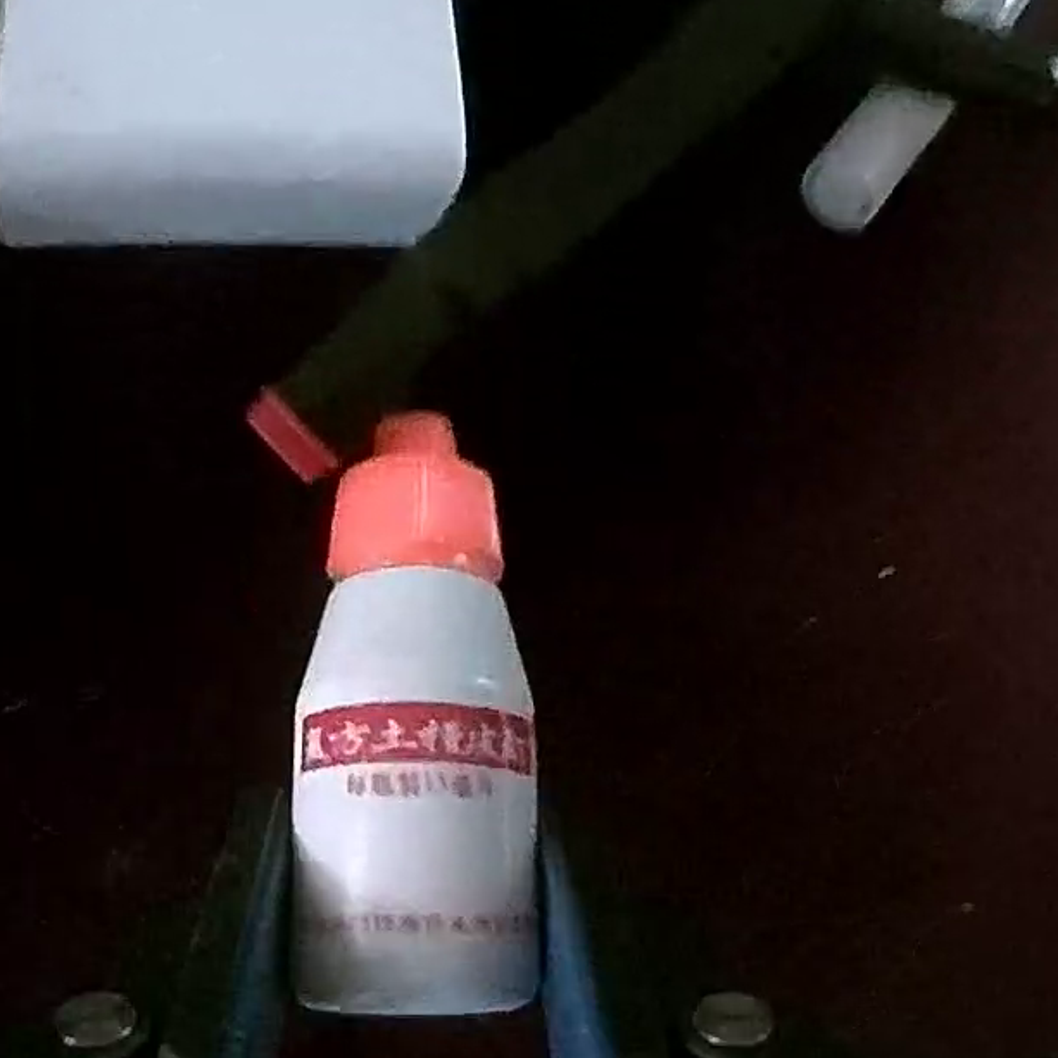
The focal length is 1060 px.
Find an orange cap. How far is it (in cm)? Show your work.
Pixel: (418, 503)
Edge pixels: (336, 494), (493, 497)
Apparent size = sqrt((493 - 336)^2 + (497 - 494)^2) = 157 px
Physical size ≈ 1.8 cm
Distance = focal length * physical size / apparent size = 1060 * 1.8 / 157 = 12.2 cm
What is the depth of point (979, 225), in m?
0.177
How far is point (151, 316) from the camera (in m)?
0.131
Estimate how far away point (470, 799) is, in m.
0.103
